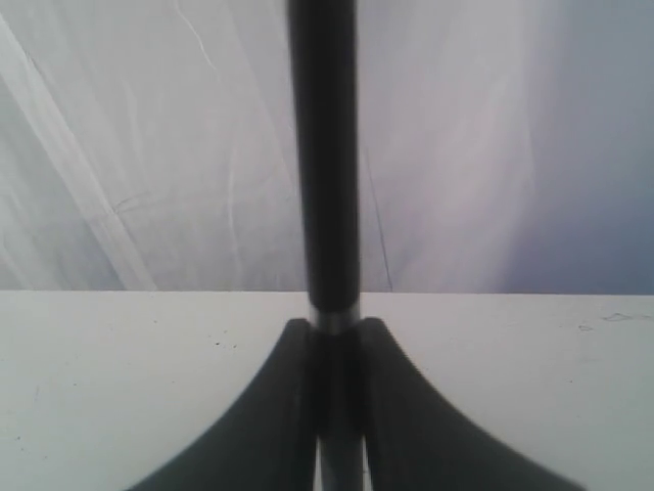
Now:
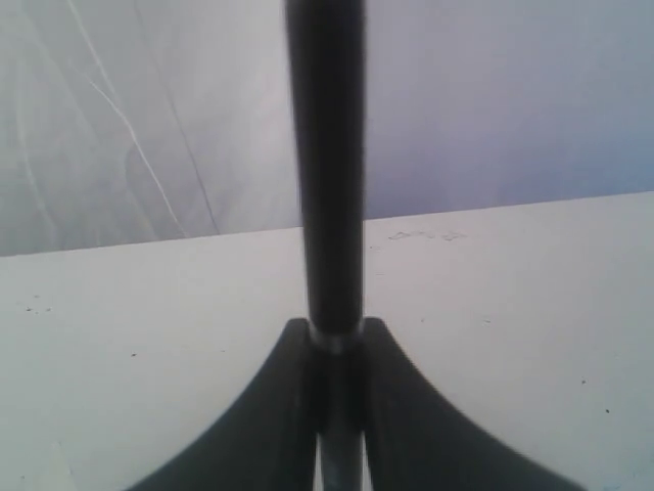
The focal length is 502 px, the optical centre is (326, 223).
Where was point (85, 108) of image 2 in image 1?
[287, 161]
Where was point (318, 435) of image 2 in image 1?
on the gripper
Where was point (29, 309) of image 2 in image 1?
[218, 342]
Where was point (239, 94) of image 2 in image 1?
[435, 151]
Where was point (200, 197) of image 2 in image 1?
[379, 253]
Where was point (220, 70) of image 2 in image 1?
[419, 126]
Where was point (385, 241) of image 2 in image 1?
[598, 321]
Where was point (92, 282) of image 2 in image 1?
[275, 324]
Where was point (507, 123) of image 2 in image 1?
out of view
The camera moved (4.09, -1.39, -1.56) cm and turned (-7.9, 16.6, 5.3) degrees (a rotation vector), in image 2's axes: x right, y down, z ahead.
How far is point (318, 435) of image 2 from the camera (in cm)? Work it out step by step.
Match in image 1: it moves with the camera, so can't triangulate
Estimated depth: about 11.4 cm
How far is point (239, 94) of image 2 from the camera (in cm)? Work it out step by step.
Match in image 1: (435, 151)
Lens distortion: small
Corrected for the turn = (435, 151) rotated by (7.9, -16.6, -5.3) degrees = (278, 77)
Shift in x = 278 - 239 = 39 px
Pixels from centre = 278 - 326 = -48 px
Depth = (focal length * move right - pixels from centre * move ahead) / shift = (502 * 4.09 - (-48) * (-1.56)) / 39 = (2053.18 - 74.88) / 39 = 1978.3 / 39 = 50.7 cm
